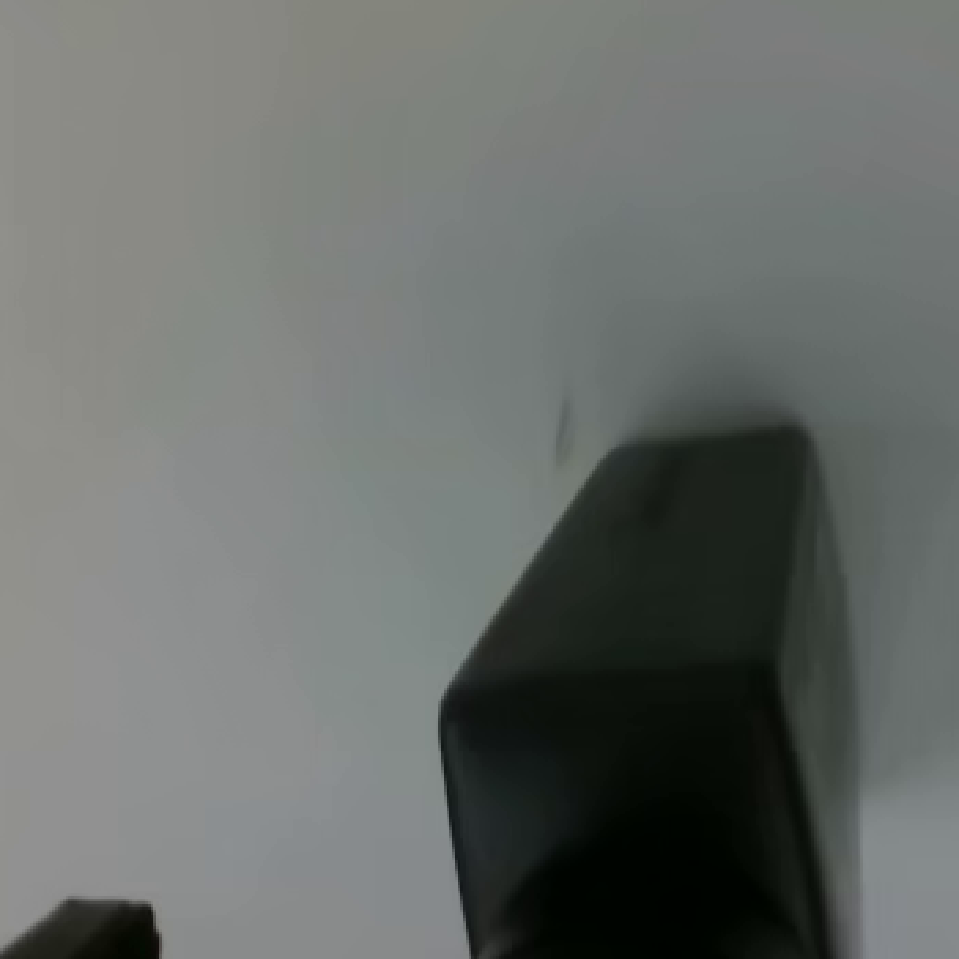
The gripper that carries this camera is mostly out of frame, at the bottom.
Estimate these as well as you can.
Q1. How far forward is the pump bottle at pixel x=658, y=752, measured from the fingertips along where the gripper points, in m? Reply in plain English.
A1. Counting only the direction the gripper points, the pump bottle at pixel x=658, y=752 is ahead of the jaw tips by 0.025m.

